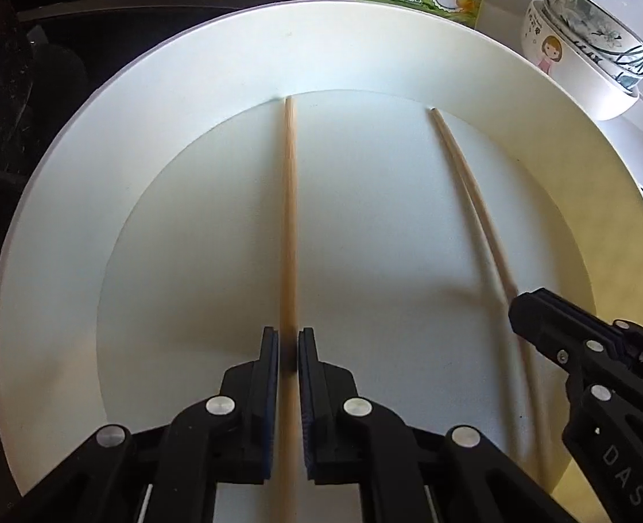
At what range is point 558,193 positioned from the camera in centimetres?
18.1

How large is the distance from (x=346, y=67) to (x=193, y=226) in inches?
4.65

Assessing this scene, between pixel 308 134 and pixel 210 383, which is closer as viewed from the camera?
pixel 210 383

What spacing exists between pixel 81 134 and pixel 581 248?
0.865 feet

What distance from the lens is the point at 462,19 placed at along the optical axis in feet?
0.890

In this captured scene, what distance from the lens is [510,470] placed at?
0.058 meters

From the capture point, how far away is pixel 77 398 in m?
0.099

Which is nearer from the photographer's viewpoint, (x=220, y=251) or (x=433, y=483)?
(x=433, y=483)

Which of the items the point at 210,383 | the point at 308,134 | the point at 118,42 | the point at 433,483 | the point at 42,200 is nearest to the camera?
the point at 433,483

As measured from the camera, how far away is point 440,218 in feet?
0.543

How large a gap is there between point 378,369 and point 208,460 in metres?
0.087

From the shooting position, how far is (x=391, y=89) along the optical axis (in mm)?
185

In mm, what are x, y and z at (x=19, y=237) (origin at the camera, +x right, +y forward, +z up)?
(-93, 79, 7)

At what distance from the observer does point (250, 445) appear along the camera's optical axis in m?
0.069

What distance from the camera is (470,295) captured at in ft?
0.504

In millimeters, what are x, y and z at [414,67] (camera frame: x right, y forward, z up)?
(55, 172, 108)

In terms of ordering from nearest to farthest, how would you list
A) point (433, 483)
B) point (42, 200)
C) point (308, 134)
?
1. point (433, 483)
2. point (42, 200)
3. point (308, 134)

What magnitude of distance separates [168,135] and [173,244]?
5.2 centimetres

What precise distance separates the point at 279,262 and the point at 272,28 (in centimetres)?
11.1

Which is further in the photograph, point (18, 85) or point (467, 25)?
point (467, 25)

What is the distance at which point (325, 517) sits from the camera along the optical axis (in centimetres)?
11.1

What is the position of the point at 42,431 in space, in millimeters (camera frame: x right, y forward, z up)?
(-83, 72, -54)

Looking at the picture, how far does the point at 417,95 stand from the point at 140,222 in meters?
0.167
